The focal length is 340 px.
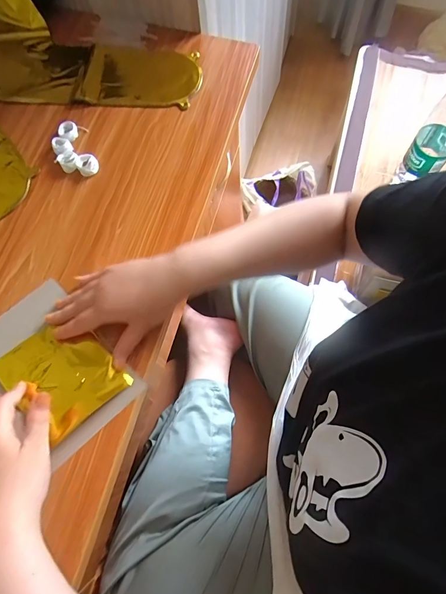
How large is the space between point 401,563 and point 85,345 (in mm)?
358

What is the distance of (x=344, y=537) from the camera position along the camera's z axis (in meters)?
0.24

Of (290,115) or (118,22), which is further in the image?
(290,115)

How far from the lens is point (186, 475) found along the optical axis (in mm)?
523

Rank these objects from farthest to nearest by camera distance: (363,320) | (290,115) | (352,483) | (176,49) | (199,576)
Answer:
(290,115), (176,49), (199,576), (363,320), (352,483)

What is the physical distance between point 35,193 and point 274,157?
3.945 feet

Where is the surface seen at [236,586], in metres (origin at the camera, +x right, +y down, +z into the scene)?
(0.020, 0.413, 0.475)

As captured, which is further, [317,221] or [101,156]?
[101,156]

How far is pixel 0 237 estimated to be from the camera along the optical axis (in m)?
0.48

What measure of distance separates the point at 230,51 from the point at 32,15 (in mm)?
344

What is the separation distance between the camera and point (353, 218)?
1.369 ft

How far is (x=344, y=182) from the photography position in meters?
1.01

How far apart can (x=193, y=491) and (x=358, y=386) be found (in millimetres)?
356

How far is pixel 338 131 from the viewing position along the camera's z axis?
1397 millimetres

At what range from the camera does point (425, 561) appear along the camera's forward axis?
7.09 inches

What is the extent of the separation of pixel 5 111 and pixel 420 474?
2.269ft

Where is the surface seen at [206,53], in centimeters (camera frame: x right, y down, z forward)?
(-2.4, -39.3, 57.4)

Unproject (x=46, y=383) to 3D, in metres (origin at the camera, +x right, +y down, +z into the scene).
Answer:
(-0.198, 0.099, 0.398)

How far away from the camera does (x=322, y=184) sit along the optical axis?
1.43m

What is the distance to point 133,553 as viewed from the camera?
1.550 ft

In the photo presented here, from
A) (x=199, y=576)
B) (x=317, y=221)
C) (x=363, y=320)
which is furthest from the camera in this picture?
(x=199, y=576)

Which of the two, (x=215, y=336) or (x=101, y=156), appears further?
(x=215, y=336)

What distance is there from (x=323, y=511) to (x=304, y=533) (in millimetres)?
29
